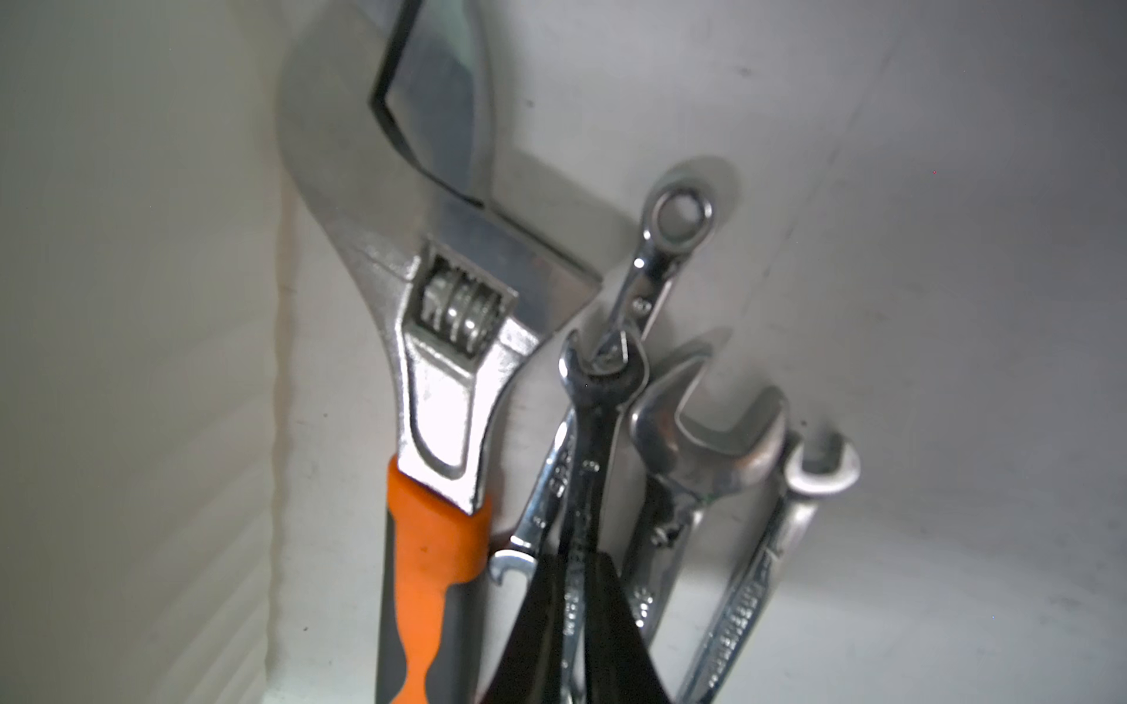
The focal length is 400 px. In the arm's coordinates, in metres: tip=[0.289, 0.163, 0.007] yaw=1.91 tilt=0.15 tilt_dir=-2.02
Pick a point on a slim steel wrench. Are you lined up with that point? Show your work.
Slim steel wrench: at (600, 391)
Where the gripper would land: (563, 576)
Error right in the image ≈ 0.006 m
Error up in the image ≈ 0.048 m
Image right, in the arm's axes = (cos(yaw), sin(yaw)) = (cos(1.91), sin(1.91)) = (-0.333, 0.943)
Image up, in the arm's axes = (-sin(yaw), cos(yaw)) = (-0.943, -0.333)
Move = error right × image right + error up × image up = 0.006 × (-0.333, 0.943) + 0.048 × (-0.943, -0.333) = (-0.047, -0.010) m
Target = tip + move = (0.289, 0.163) + (-0.047, -0.010) = (0.242, 0.153) m
Length of the move = √((-0.047)² + (-0.010)²) = 0.048 m
Lined up (within 0.02 m)? 0.048 ≥ 0.02, so no
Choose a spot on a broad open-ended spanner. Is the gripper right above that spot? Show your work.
Broad open-ended spanner: at (702, 472)
Where the gripper would land: (563, 576)
Error right in the image ≈ 0.027 m
Error up in the image ≈ 0.034 m
Image right, in the arm's axes = (cos(yaw), sin(yaw)) = (cos(1.91), sin(1.91)) = (-0.333, 0.943)
Image up, in the arm's axes = (-sin(yaw), cos(yaw)) = (-0.943, -0.333)
Move = error right × image right + error up × image up = 0.027 × (-0.333, 0.943) + 0.034 × (-0.943, -0.333) = (-0.041, 0.014) m
Target = tip + move = (0.289, 0.163) + (-0.041, 0.014) = (0.248, 0.177) m
Length of the move = √((-0.041)² + 0.014²) = 0.043 m
Lined up (within 0.02 m)? 0.043 ≥ 0.02, so no
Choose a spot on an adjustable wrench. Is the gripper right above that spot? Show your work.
Adjustable wrench: at (439, 377)
Where the gripper would land: (563, 576)
Error right in the image ≈ -0.023 m
Error up in the image ≈ 0.052 m
Image right, in the arm's axes = (cos(yaw), sin(yaw)) = (cos(1.91), sin(1.91)) = (-0.333, 0.943)
Image up, in the arm's axes = (-sin(yaw), cos(yaw)) = (-0.943, -0.333)
Move = error right × image right + error up × image up = -0.023 × (-0.333, 0.943) + 0.052 × (-0.943, -0.333) = (-0.041, -0.039) m
Target = tip + move = (0.289, 0.163) + (-0.041, -0.039) = (0.248, 0.124) m
Length of the move = √((-0.041)² + (-0.039)²) = 0.057 m
Lined up (within 0.02 m)? 0.057 ≥ 0.02, so no
